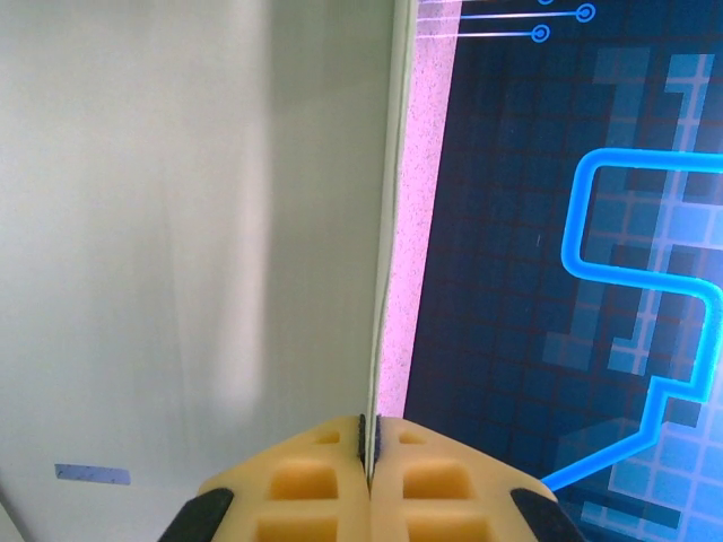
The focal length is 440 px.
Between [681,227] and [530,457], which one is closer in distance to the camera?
[681,227]

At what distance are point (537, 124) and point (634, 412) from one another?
0.31 m

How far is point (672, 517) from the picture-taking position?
0.45 metres

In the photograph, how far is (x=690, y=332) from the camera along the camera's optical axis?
425 mm

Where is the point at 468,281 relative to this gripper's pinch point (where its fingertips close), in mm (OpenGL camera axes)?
(117, 28, -405)

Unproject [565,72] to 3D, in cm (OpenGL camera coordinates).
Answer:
(20.5, 20.6, -44.5)

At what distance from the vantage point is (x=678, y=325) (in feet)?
1.41

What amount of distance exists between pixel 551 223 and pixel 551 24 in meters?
0.20

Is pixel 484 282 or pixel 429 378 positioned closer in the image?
pixel 484 282

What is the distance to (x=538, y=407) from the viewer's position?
48.3 centimetres

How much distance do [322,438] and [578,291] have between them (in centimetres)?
44.4

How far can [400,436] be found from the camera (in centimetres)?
8.0

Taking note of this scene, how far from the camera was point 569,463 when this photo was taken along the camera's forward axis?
0.47m

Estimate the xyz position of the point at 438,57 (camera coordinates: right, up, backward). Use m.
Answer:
(0.074, 0.214, -0.430)

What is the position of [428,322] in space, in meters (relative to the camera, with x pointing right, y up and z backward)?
(0.077, -0.055, -0.518)

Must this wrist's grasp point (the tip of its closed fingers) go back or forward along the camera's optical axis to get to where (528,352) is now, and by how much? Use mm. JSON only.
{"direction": "forward", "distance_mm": 389}

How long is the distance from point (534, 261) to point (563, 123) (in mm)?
144

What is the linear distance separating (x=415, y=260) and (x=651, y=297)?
0.775ft

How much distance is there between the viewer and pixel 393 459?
0.07 m

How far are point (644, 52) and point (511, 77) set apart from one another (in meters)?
0.12

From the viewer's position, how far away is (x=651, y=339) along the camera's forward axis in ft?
1.44

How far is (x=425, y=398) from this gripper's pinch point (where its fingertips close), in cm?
45.5

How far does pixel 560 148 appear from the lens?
17.82 inches

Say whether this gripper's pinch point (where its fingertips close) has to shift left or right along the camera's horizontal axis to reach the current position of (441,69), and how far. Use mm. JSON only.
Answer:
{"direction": "right", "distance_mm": 77}
